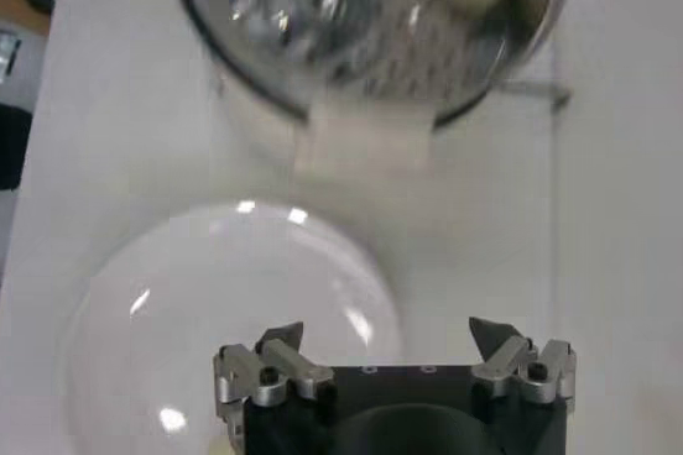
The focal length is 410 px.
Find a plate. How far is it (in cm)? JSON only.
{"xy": [133, 346], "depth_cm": 38.0}
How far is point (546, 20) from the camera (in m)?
0.289
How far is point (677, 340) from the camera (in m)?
0.355
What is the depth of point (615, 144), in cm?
44.1
